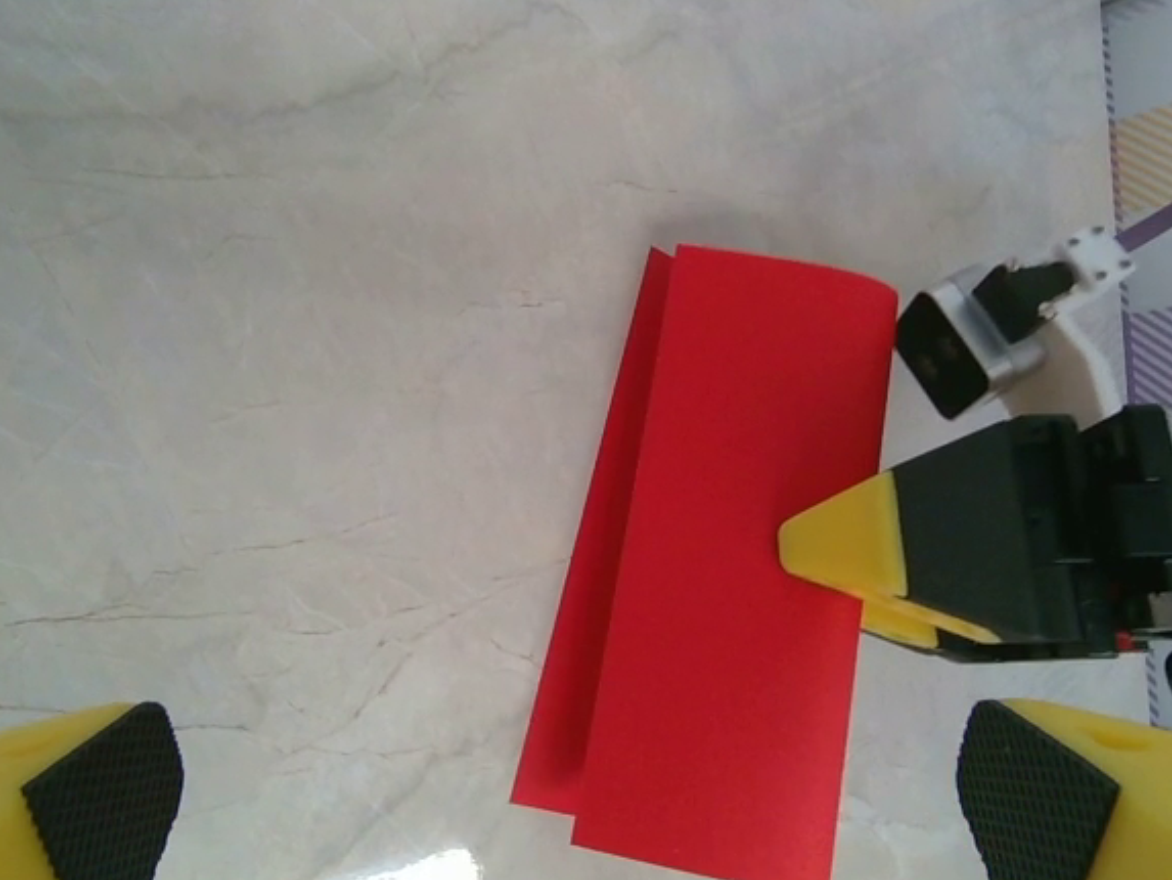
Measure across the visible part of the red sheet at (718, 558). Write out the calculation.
Real span ≈ 19.1 cm
Edge pixels: (667, 864), (768, 259)
Span in the image = sqrt((768 - 667)^2 + (864 - 259)^2) = 613 px
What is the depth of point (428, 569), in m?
0.223
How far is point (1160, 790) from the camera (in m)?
0.067
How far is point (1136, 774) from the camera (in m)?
0.070
